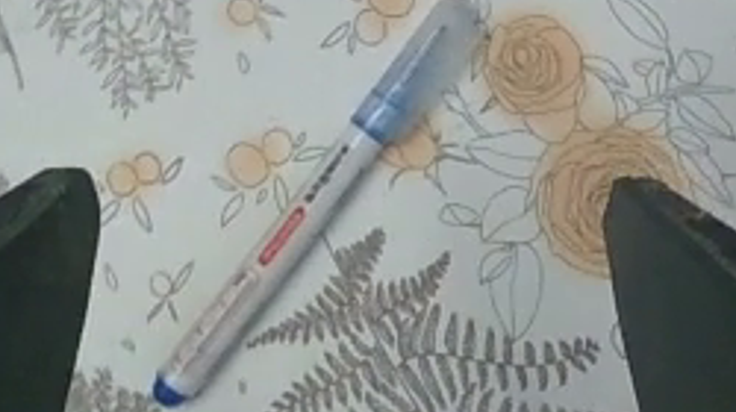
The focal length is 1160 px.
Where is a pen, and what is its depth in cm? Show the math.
Location: (316, 204)
Edge pixels: (170, 405), (473, 7)
Apparent size = √((473 − 170)² + (405 − 7)²) = 500 px
Actual size ≈ 13.4 cm
Distance = focal length × actual size / apparent size = 1160 × 13.4 / 500 = 31.1 cm
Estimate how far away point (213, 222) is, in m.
0.32
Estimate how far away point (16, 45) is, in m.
0.34
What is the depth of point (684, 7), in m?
0.30
